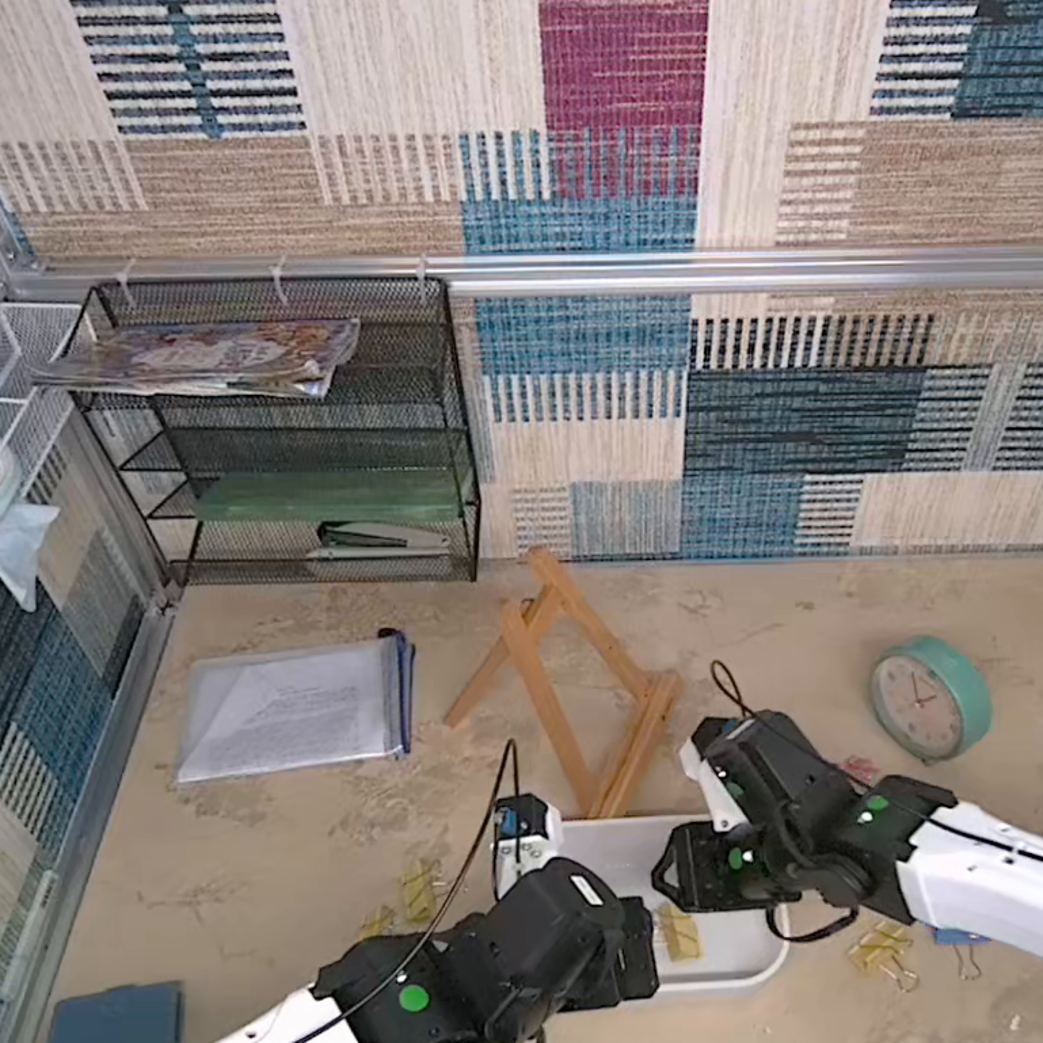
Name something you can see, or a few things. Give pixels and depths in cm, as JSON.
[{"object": "black mesh shelf rack", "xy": [232, 486], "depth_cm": 111.6}, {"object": "black stapler on shelf", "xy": [338, 540], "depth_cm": 113.1}, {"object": "wooden easel stand", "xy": [521, 621], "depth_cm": 87.4}, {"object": "magazine on shelf top", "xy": [281, 357], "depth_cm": 88.5}]
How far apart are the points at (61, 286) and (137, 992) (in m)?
0.64
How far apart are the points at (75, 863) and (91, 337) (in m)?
0.51
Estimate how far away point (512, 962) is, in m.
0.57
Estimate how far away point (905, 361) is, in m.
1.06
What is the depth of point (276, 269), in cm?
92.2
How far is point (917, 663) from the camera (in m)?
0.98
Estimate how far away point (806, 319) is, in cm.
102.8
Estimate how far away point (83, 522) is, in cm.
111.7
